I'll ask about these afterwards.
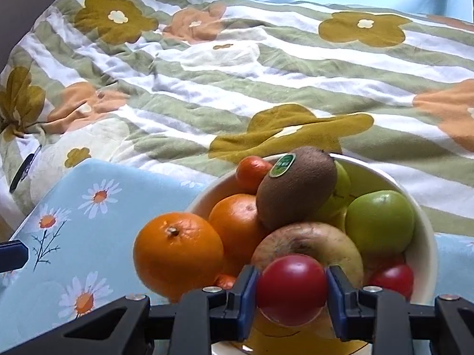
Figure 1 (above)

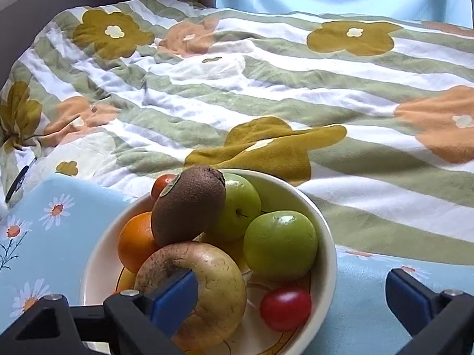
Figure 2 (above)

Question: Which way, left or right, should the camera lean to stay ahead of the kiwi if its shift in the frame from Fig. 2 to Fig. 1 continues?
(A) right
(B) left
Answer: A

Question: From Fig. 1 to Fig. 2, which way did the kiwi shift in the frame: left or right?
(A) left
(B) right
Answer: A

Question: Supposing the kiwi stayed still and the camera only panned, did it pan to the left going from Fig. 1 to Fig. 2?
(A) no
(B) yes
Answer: A

